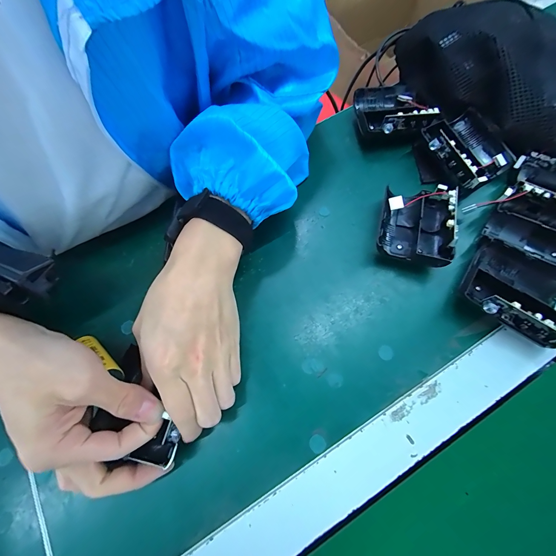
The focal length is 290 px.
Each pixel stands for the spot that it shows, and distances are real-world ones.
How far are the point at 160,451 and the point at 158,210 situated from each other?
0.766 ft

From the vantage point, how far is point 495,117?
0.30m

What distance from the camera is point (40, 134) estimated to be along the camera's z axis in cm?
18.4

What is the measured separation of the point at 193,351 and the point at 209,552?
0.15 meters

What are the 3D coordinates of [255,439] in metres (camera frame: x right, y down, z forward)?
(-0.019, 0.134, 0.238)

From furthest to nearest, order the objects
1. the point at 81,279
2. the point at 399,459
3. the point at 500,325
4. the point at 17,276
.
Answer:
1. the point at 81,279
2. the point at 500,325
3. the point at 399,459
4. the point at 17,276

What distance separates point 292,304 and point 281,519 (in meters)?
0.17

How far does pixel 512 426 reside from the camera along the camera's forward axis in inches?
28.15

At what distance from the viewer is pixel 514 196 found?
0.867ft

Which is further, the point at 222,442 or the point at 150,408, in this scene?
the point at 222,442

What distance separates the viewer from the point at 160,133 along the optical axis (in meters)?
0.23

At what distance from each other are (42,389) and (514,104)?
453mm

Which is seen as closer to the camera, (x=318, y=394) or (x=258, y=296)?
(x=318, y=394)

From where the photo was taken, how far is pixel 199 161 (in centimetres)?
24.2

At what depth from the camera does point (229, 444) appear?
0.24 metres

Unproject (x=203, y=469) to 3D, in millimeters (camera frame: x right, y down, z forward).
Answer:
(-60, 155, 234)

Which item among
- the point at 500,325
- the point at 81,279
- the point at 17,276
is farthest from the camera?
the point at 81,279

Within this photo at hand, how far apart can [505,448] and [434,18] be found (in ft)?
2.99

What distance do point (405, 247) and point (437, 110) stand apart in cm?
16.4

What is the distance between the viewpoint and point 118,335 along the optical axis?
272mm

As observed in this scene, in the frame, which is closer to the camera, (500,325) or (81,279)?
(500,325)

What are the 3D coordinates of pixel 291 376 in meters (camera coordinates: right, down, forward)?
(0.012, 0.088, 0.255)

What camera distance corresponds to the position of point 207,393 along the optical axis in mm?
213
